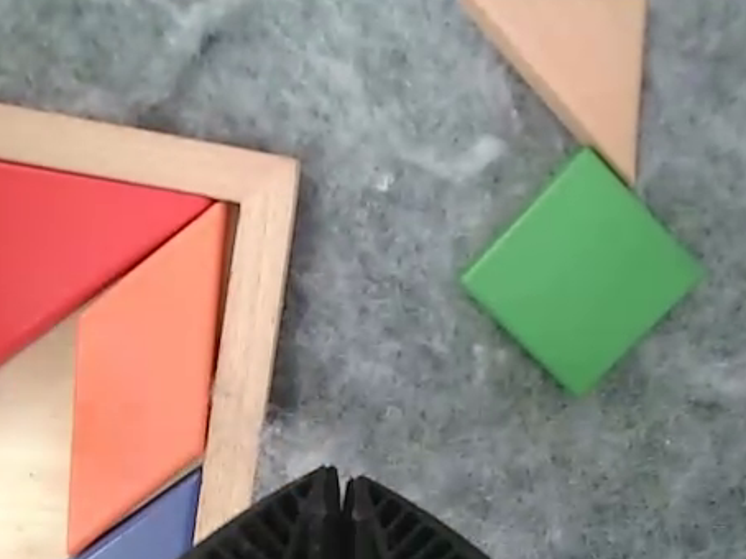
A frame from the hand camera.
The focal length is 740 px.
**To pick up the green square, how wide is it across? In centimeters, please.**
Approx. 3.6 cm

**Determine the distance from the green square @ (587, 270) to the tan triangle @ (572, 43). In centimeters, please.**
Approx. 4.3 cm

